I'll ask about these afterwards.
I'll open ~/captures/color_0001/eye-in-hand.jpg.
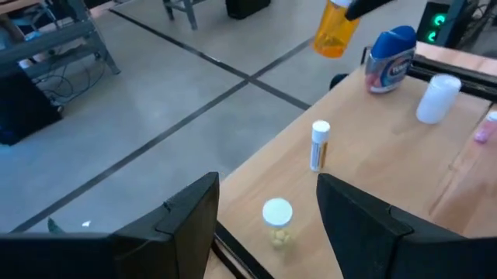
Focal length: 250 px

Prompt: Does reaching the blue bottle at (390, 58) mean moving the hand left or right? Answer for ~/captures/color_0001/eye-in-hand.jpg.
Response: right

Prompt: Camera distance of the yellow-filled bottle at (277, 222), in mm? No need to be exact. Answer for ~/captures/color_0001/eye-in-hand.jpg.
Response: 216

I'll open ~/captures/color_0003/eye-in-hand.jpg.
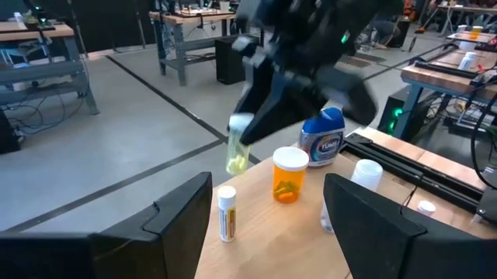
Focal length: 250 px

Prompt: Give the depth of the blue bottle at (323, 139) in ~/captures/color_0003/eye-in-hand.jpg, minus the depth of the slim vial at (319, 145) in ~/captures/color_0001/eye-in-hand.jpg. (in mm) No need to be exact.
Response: 96

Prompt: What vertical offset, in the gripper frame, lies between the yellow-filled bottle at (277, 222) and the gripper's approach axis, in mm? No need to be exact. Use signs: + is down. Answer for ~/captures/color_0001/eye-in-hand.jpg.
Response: 83

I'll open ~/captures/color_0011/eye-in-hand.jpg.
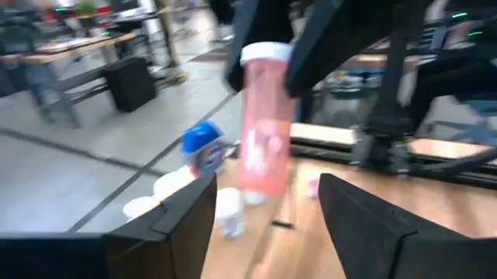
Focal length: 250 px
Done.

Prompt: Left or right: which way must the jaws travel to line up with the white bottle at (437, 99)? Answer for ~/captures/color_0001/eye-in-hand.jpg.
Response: right

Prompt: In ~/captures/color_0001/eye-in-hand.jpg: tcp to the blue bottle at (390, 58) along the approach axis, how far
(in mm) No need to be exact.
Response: 280

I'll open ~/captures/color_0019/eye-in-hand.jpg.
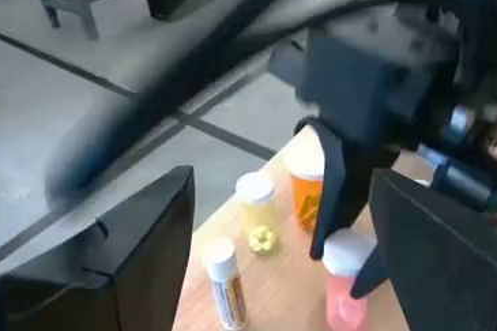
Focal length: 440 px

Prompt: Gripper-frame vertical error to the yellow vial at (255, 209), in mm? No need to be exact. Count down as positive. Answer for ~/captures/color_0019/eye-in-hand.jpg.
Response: 116

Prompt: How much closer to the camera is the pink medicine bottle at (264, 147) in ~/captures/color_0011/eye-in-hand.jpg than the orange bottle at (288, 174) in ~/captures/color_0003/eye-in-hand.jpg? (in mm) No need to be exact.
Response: 186

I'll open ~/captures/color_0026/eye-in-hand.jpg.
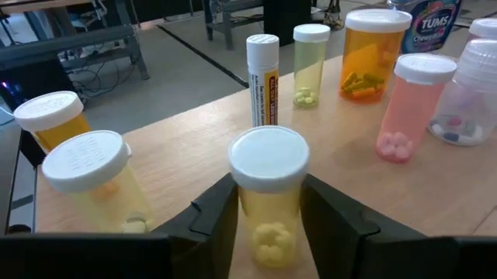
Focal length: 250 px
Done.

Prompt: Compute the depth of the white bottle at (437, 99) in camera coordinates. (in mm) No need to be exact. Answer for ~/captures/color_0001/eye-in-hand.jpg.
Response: 316

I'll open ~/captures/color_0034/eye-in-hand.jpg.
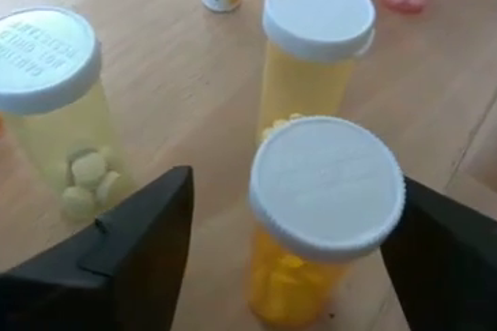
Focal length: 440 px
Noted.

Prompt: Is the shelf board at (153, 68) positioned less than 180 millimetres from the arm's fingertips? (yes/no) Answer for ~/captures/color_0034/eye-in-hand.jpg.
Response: yes

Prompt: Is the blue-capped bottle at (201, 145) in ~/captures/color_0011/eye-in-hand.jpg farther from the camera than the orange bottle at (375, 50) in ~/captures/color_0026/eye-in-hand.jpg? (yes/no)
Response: yes

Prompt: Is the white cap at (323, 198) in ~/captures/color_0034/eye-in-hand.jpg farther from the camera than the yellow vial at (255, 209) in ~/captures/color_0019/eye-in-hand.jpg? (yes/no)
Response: no

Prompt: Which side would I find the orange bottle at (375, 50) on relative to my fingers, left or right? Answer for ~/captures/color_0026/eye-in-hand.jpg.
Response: right

